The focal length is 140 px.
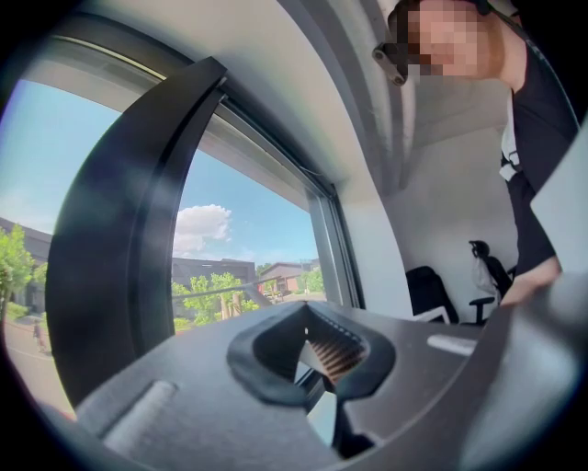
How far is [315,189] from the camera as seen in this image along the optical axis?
30.25 inches

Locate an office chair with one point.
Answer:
(433, 289)

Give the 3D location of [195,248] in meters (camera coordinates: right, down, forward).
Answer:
(-0.240, 0.040, 0.279)

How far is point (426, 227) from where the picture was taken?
1289 millimetres

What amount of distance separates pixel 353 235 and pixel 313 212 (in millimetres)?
281

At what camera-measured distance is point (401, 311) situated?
57.9 cm

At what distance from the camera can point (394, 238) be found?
0.671 m

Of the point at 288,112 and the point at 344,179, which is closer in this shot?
the point at 288,112

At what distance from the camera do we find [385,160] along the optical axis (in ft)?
3.398

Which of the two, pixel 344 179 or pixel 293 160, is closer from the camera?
pixel 293 160

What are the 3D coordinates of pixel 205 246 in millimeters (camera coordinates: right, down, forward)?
(-228, 35, 302)

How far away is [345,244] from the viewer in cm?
78.5

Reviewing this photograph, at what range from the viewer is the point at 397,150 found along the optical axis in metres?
0.912

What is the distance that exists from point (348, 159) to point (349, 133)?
183 mm

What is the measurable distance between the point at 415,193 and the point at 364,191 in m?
1.225

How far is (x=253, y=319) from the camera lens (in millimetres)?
73

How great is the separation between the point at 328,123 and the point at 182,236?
2.138 feet

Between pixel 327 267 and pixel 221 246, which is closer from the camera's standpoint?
pixel 221 246
